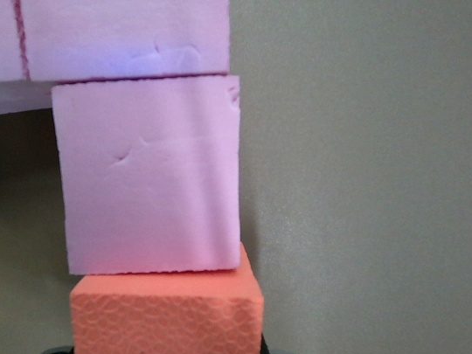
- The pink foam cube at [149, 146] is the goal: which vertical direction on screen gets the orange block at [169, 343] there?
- Up
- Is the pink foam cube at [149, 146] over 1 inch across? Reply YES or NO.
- YES
